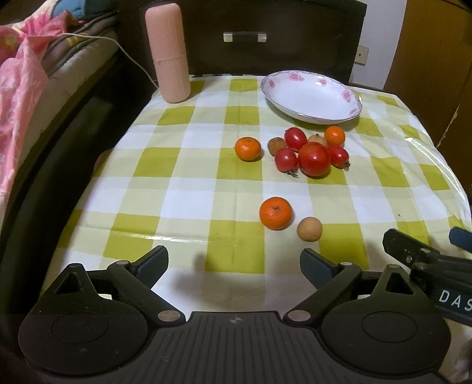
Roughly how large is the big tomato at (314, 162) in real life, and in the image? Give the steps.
Physical span: about 4.2 cm
Opposite edges: (311, 141), (316, 176)
Apparent span = sqrt((316 - 311)^2 + (176 - 141)^2) = 35 px
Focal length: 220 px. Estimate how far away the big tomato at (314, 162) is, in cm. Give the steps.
Depth = focal length * physical span / apparent span = 220 * 4.2 / 35 = 26.4 cm
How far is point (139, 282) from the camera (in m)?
0.079
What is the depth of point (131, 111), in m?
0.461
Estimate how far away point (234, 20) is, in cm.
35.3
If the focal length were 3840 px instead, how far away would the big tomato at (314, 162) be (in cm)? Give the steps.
Depth = focal length * physical span / apparent span = 3840 * 4.2 / 35 = 460.8 cm
